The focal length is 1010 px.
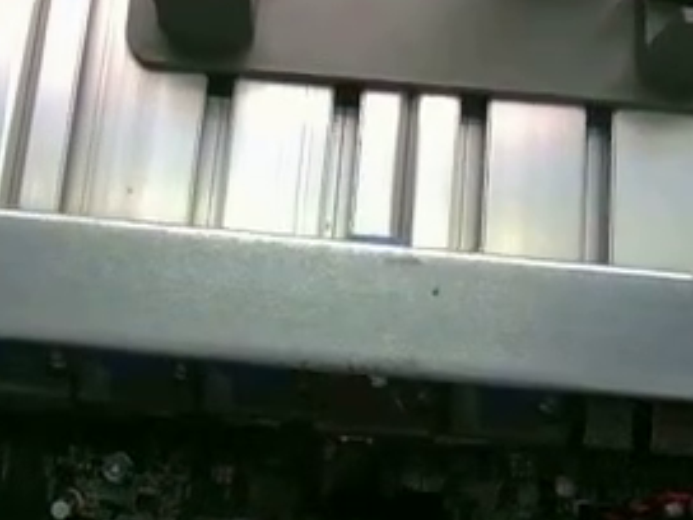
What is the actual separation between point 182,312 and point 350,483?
156 mm

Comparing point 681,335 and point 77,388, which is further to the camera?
point 77,388

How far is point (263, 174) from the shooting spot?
1.009ft

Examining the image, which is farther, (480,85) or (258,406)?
(480,85)

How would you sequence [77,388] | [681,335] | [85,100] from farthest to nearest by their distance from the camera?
1. [85,100]
2. [77,388]
3. [681,335]

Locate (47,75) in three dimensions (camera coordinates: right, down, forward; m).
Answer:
(-0.094, -0.058, 0.310)

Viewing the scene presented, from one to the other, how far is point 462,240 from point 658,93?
7.9cm

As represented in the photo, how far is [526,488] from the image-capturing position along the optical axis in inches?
10.83

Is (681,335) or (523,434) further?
(523,434)

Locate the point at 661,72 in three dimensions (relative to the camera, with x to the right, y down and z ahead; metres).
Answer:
(0.099, -0.059, 0.314)

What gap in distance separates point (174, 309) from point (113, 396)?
0.05 metres

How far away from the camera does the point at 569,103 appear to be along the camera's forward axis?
31.7cm

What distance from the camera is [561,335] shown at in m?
0.13

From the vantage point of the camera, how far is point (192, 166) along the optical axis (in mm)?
307

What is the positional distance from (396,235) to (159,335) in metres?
0.18

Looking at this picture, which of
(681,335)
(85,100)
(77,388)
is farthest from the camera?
(85,100)

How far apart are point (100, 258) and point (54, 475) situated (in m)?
0.16

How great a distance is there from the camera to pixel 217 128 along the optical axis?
31.2 centimetres

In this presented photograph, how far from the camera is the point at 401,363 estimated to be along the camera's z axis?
0.422 ft

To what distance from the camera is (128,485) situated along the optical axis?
269 millimetres

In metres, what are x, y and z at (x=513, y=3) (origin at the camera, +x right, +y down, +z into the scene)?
(0.053, -0.082, 0.318)

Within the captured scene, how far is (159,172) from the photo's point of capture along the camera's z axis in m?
0.31

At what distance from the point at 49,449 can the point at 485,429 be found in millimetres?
145
